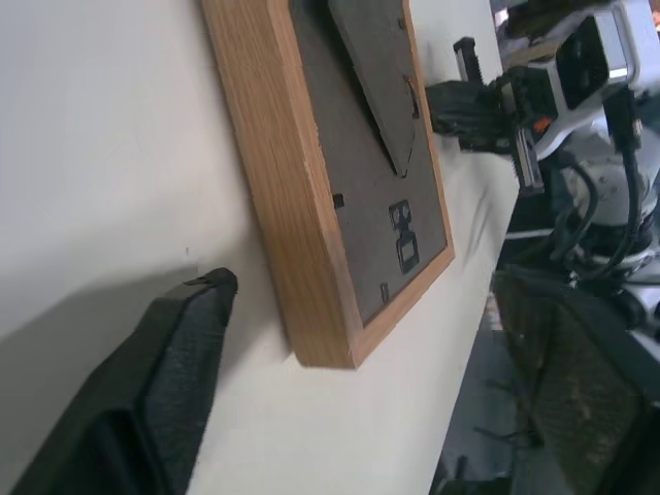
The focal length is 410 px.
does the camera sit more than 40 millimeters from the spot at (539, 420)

yes

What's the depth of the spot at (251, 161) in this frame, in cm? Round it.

11

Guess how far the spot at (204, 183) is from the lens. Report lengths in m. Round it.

0.11

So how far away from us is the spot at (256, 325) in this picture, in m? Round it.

0.12

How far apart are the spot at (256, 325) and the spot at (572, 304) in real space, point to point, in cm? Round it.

8

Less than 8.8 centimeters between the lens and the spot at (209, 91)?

no

